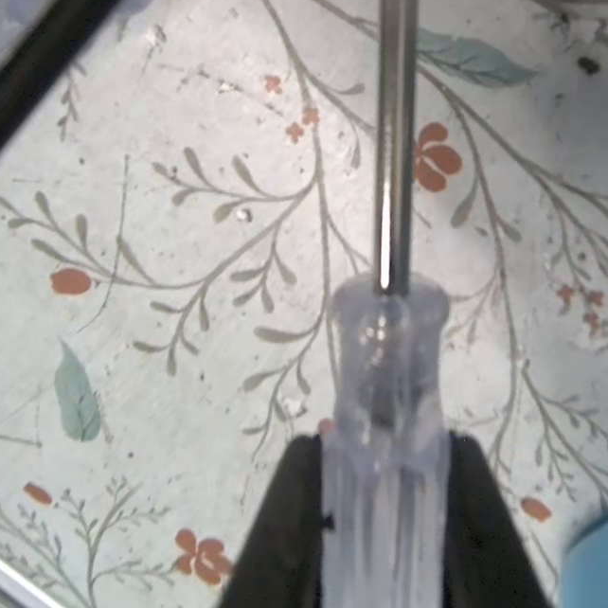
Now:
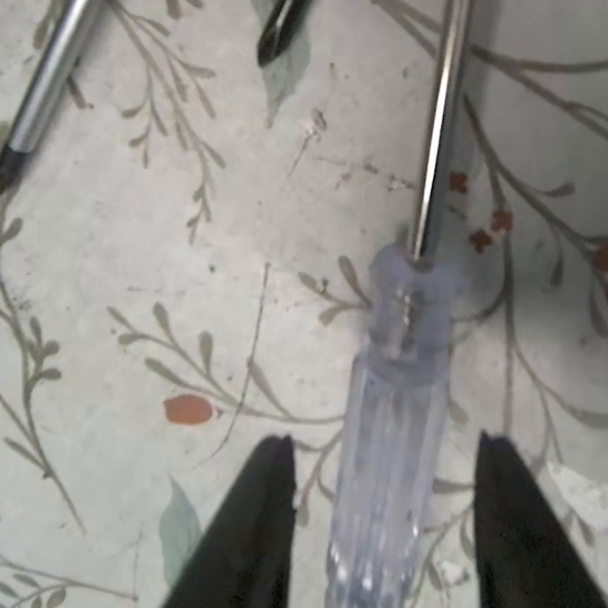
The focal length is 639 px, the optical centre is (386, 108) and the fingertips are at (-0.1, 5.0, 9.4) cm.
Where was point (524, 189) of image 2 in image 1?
[325, 89]
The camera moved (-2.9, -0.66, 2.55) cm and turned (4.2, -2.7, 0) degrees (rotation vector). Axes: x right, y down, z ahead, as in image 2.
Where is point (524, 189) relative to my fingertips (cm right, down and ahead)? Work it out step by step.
Match in image 1: (325, 89)
Lens distortion: small
With the camera's turn undone = (325, 89) rotated by (-4.2, 2.7, 0) degrees = (355, 136)
Shift in x = 355 − 524 = -169 px
Pixels from centre = 355 − 386 = -31 px
Depth = (focal length × move right − pixels from centre × move ahead) / shift = (639 × (-2.9) − (-31) × 2.55) / (-169) = (-1853.1 − (-79.05)) / (-169) = -1774.05 / (-169) = 10.5 cm
Right of the camera = (x − centre x) × depth / focal length = (524 − 386) × 10.5 / 639 = 2.3 cm
Down from the camera = (y − centre y) × depth / focal length = (189 − 108) × 10.5 / 639 = 1.3 cm
From the fingertips = (right, down, depth) − fingertips = (2.3, 1.3, 10.5) − (-0.1, 5.0, 9.4) = (2.4, -3.7, 1.1) cm
Would the fingertips close on that exact spot? no
